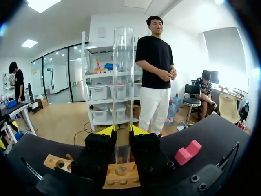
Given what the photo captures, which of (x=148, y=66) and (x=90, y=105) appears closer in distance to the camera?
(x=148, y=66)

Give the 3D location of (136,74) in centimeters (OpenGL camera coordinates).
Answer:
(17.0, 32.8, -130.6)

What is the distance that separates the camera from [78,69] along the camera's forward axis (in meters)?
2.75

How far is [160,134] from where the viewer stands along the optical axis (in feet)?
3.86

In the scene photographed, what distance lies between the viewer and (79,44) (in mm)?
2467

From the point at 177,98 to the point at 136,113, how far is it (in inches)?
41.56

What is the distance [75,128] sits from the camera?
1467 millimetres

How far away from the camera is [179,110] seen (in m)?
1.97

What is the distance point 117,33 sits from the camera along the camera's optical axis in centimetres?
7.8

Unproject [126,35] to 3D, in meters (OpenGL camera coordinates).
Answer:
(0.001, 0.065, -0.079)

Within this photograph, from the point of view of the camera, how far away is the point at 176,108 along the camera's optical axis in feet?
4.51

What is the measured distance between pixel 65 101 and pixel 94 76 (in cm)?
287.5

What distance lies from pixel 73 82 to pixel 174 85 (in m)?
3.39

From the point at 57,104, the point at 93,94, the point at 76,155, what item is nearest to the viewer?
the point at 76,155

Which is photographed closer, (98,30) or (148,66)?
(148,66)

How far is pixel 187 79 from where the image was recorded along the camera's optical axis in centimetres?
193.7

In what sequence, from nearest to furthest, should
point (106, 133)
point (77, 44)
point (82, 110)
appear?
point (106, 133), point (82, 110), point (77, 44)

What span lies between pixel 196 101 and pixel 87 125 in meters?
2.08

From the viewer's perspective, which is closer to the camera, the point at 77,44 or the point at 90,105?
the point at 90,105

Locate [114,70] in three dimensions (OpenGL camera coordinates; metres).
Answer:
(-0.011, 0.026, -0.085)

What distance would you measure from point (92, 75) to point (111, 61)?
625 millimetres

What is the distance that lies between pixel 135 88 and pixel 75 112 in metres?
1.86

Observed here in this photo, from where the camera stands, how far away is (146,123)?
3.251 ft
